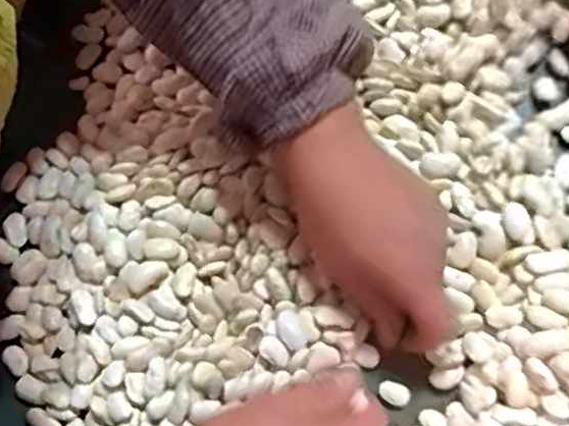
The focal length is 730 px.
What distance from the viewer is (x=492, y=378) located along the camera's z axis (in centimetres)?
39.7

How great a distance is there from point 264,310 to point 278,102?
0.118 meters

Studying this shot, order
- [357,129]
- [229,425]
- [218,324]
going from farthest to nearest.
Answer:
[218,324]
[357,129]
[229,425]

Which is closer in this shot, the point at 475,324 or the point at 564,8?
the point at 475,324

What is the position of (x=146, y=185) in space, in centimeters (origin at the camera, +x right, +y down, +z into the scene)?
(-8.2, -1.6, 42.9)

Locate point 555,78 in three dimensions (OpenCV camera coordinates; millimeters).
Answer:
(172, -85, 474)

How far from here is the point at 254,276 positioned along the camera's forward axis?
406 millimetres

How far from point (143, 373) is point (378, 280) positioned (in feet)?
0.452

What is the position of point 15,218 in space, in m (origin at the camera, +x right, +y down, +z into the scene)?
(-0.162, 0.004, 0.432)

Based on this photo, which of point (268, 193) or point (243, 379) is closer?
point (243, 379)

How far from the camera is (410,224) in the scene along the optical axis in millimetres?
368

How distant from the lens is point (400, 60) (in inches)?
18.56

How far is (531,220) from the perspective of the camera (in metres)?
0.422

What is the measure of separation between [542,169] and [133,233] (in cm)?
24.8

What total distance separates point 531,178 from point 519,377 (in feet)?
0.397

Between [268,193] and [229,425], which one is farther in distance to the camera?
[268,193]

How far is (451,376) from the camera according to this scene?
404 millimetres

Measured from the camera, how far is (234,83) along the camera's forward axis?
0.346m

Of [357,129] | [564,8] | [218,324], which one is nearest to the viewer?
[357,129]

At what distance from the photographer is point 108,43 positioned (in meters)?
0.472

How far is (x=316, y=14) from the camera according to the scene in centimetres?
36.2

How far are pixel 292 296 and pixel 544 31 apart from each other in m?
0.236

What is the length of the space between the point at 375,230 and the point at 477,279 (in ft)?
0.301
